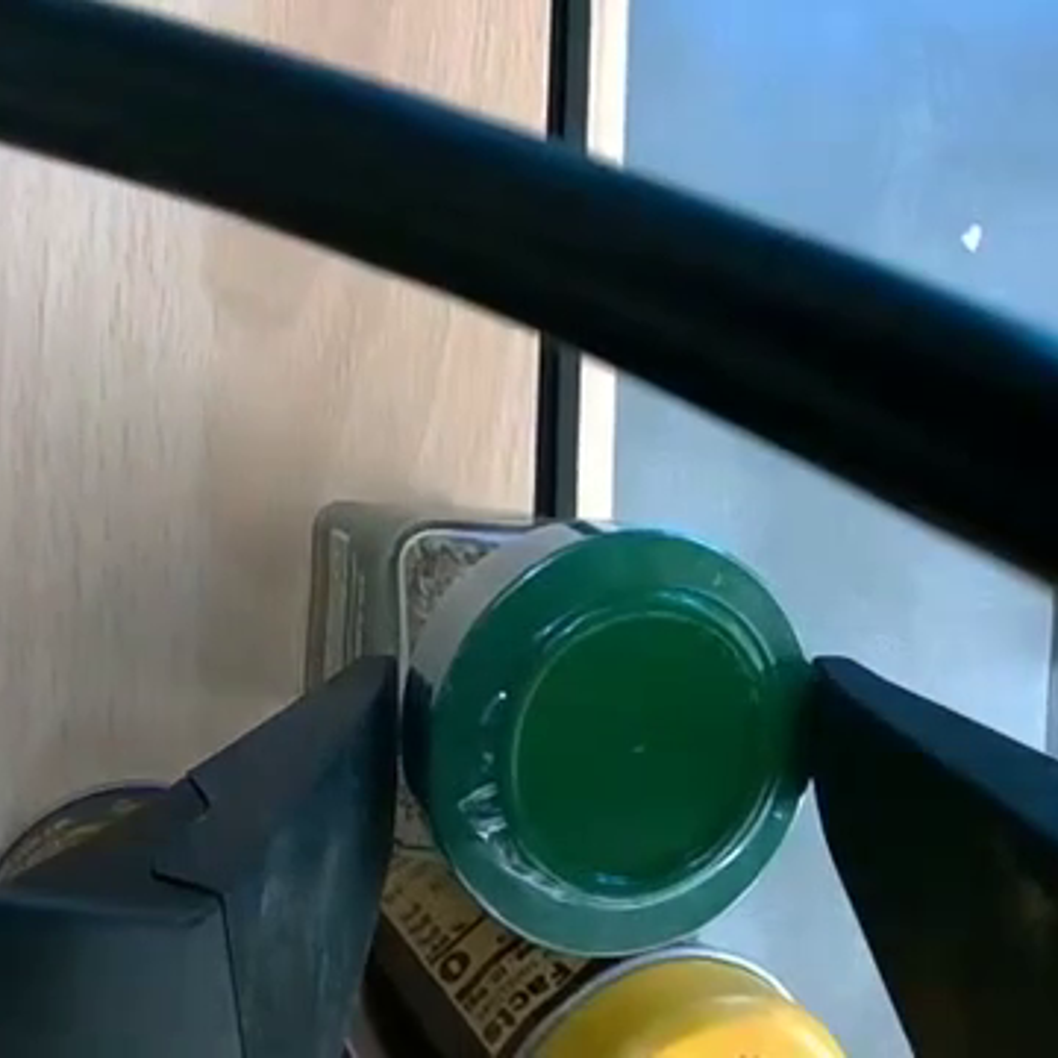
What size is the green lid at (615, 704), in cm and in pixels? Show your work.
True size ≈ 4.3 cm
Edge pixels: (615, 533), (615, 953)
Size in pixels = 953 − 533 = 420 px
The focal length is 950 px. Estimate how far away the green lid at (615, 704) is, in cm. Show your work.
Depth = focal length × true size ÷ size in pixels = 950 × 4.3 ÷ 420 = 9.7 cm
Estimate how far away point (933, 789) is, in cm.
7.7
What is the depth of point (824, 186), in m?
1.380
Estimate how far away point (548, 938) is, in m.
0.094
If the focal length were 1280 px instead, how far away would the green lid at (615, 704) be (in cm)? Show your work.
Depth = focal length × true size ÷ size in pixels = 1280 × 4.3 ÷ 420 = 13.1 cm
